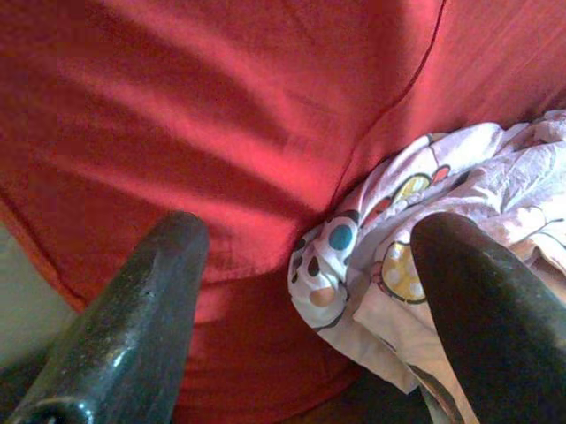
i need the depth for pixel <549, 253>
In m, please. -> 0.289m
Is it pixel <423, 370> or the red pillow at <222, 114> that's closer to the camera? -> the red pillow at <222, 114>
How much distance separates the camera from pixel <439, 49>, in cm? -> 21.7cm
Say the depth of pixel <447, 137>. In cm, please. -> 41.6cm
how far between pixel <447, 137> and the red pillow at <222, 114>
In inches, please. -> 13.0in
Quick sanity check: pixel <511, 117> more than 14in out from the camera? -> yes
